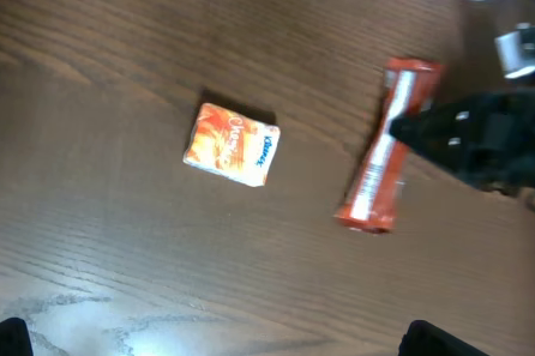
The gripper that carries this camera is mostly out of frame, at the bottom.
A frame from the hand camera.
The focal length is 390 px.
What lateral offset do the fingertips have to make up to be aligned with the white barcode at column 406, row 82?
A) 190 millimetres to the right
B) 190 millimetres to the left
A
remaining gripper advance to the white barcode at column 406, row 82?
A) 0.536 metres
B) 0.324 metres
B
